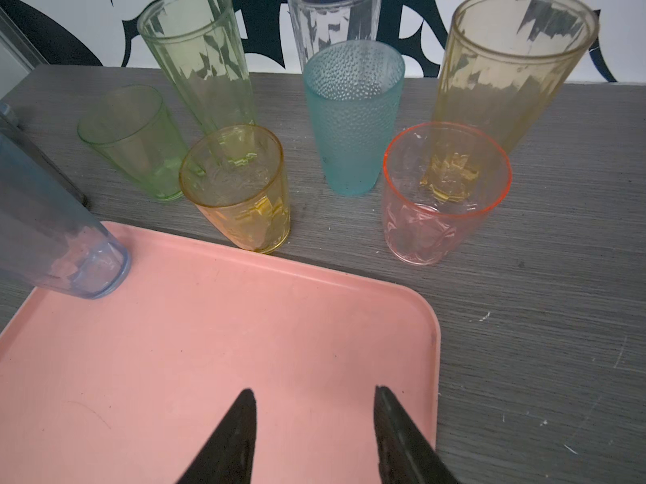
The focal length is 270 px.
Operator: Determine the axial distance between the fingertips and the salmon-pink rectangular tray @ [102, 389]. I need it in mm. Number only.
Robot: 93
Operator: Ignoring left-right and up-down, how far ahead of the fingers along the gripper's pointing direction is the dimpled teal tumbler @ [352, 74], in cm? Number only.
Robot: 21.4
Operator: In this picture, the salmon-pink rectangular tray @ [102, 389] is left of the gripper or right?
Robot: left
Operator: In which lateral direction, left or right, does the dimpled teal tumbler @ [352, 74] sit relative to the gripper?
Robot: right
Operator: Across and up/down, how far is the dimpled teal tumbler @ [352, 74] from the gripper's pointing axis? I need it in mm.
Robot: 34 to the right, then 106 up
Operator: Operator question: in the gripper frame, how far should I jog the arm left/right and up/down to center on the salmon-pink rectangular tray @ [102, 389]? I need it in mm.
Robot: 180 to the left, then 118 down
